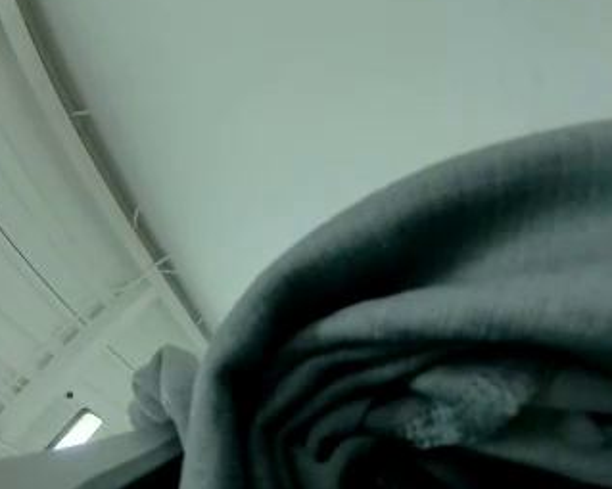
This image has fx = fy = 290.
Estimate depth: pixel column 144, row 323. (Unit: meters) Tell me briefly. Close to 1.714 m.
Pixel column 273, row 48 and pixel column 246, row 96: which one is nearer to the camera? Tell me briefly. Pixel column 273, row 48.
How far away does pixel column 378, row 121 sit from the point where this was shot? (Unit: meters) Tell me briefly. 0.600 m.
Depth to pixel column 94, row 290, please. (Unit: meters) Tell me briefly. About 1.400 m.
Check: pixel column 94, row 417 nearer than 0.87 m to camera? nope
How far is pixel column 94, row 417 located from pixel column 94, row 290? (Unit: meters) Answer in a sentence. That's roughly 0.729 m.
How much distance separates the camera from pixel column 298, row 127? (Unit: meters) Tell me briefly. 0.697 m or so.
